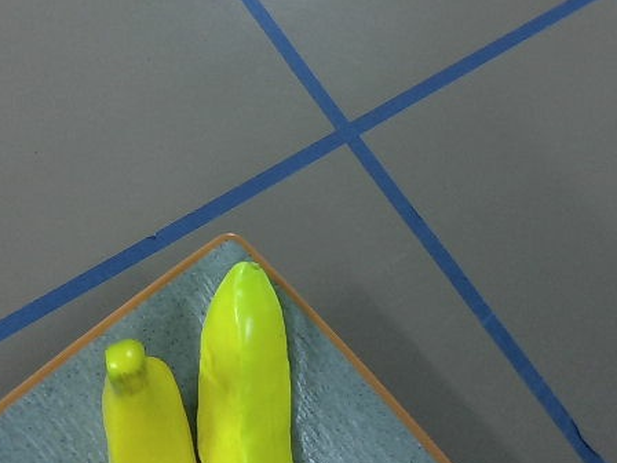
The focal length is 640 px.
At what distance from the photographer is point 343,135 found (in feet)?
1.294

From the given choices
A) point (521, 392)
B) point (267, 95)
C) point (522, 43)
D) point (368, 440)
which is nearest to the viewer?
point (368, 440)

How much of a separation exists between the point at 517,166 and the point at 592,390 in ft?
0.458

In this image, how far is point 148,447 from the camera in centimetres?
24.6

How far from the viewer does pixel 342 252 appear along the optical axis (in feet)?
1.216

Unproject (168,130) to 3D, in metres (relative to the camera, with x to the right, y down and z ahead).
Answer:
(-0.083, -0.060, 0.378)

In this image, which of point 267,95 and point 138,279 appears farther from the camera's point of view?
point 267,95

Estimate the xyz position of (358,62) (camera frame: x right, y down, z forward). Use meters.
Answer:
(0.032, -0.109, 0.413)

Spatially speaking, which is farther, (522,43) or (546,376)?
(522,43)

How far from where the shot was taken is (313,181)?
382 millimetres

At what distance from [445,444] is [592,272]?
0.140 meters

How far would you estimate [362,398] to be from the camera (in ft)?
0.941

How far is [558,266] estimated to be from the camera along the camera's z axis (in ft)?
1.275

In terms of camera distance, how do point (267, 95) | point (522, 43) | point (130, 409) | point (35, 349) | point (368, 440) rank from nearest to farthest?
point (130, 409) → point (368, 440) → point (35, 349) → point (267, 95) → point (522, 43)

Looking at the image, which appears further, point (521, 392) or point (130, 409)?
point (521, 392)

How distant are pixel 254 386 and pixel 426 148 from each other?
0.205 meters

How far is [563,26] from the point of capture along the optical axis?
0.447m

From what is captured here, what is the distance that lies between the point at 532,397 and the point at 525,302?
0.054 metres

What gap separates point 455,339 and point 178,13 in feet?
0.864

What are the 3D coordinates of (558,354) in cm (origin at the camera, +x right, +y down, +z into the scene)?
(14.2, 7.0, 37.1)

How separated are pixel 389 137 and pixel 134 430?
236 mm

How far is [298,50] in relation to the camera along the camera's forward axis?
1.341 ft

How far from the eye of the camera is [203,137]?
0.380 meters
